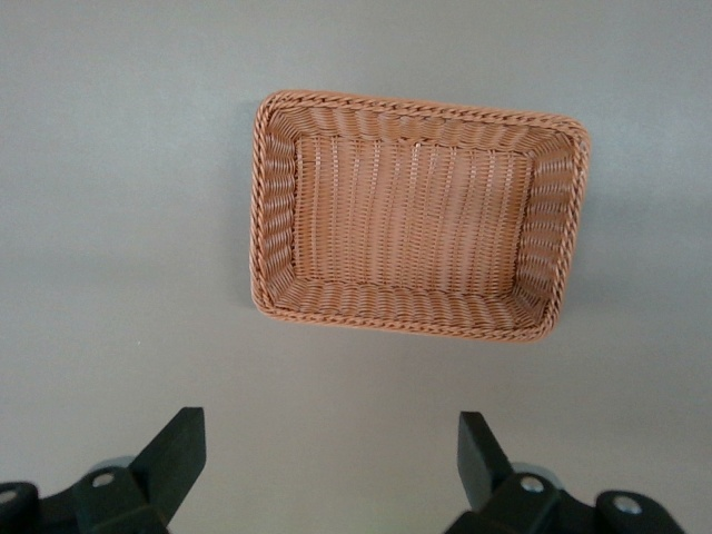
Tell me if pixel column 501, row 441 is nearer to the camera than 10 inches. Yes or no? No
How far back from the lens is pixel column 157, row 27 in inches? Along the camera's viewing axis, pixel column 157, row 27 is 18.7 inches out.
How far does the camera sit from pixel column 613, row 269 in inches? The picture puts pixel column 613, row 269 at a depth of 20.8 inches.
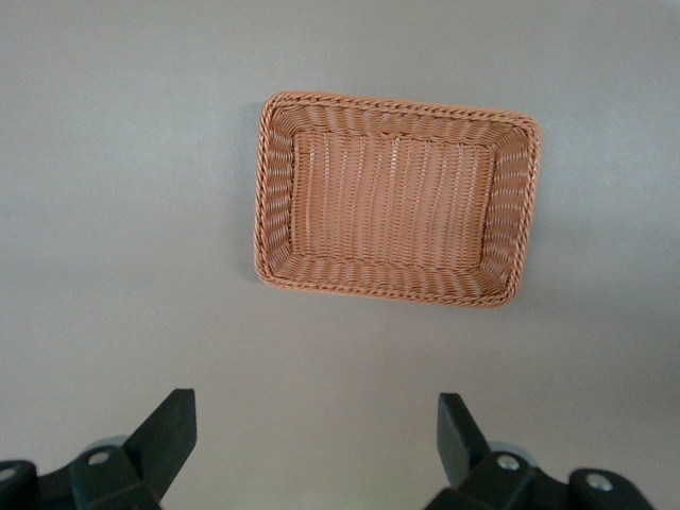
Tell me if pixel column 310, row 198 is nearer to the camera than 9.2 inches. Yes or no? No
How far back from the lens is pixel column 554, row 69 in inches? Along the camera's viewing axis, pixel column 554, row 69 is 21.2 inches out.
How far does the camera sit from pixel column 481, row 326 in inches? The picture puts pixel column 481, row 326 at a depth of 23.9 inches.
